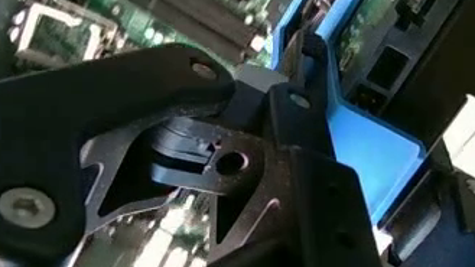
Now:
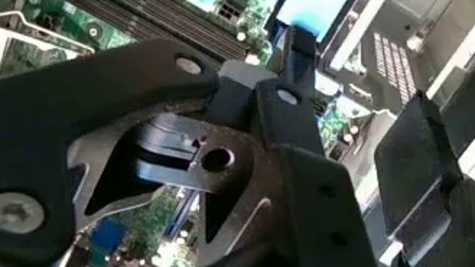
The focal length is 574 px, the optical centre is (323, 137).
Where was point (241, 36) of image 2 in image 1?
[249, 20]
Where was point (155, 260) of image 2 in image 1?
[163, 223]
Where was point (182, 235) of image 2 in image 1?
[190, 199]
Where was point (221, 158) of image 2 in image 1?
moved
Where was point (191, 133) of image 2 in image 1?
moved
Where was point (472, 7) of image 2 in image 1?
hidden
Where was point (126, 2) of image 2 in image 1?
out of view
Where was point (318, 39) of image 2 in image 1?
moved
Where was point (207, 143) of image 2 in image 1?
moved
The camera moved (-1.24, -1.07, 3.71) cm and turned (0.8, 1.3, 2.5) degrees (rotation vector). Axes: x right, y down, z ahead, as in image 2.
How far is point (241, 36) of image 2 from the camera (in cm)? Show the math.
In image 1: (249, 20)
Lens distortion: small
Corrected for the turn = (249, 20) rotated by (-0.8, -1.3, -2.5) degrees = (231, 32)
Shift in x = 231 - 241 = -10 px
Pixels from centre = 231 - 323 = -92 px
Depth = (focal length · move right - pixels from centre · move ahead) / shift = (574 · (-1.24) - (-92) · 3.71) / (-10) = (-711.76 - (-341.32)) / (-10) = -370.44 / (-10) = 37.0 cm
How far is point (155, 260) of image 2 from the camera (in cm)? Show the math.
In image 1: (163, 223)
Lens distortion: small
Corrected for the turn = (163, 223) rotated by (-0.8, -1.3, -2.5) degrees = (153, 239)
Shift in y = 239 - 260 = -21 px
Pixels from centre = 239 - 137 = 102 px
Depth = (focal length · move down - pixels from centre · move ahead) / shift = (574 · (-1.07) - 102 · 3.71) / (-21) = (-614.18 - 378.42) / (-21) = -992.6 / (-21) = 47.3 cm
